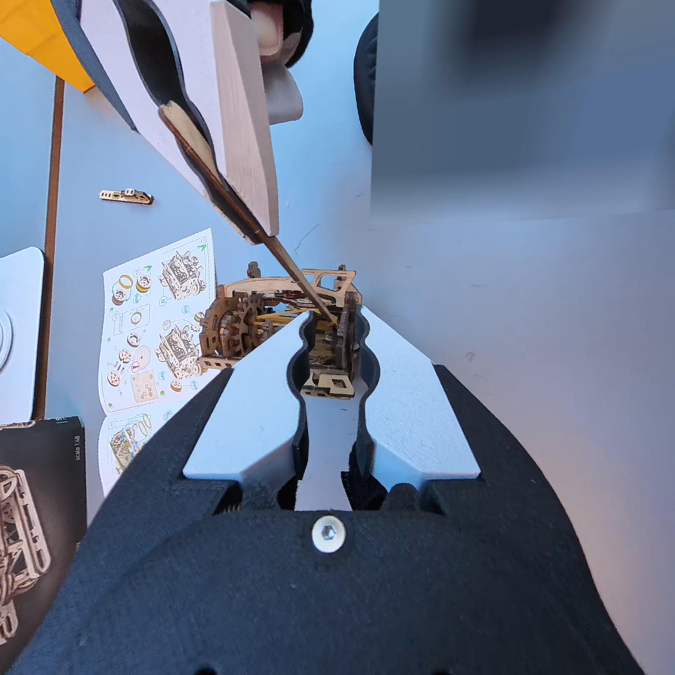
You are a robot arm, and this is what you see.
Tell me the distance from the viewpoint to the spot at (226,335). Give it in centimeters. 15 cm
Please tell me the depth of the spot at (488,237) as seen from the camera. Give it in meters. 0.19 m
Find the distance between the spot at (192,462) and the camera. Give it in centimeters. 7 cm
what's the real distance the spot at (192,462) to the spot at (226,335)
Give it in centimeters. 9 cm
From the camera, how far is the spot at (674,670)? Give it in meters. 0.13 m
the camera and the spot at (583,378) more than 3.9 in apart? yes
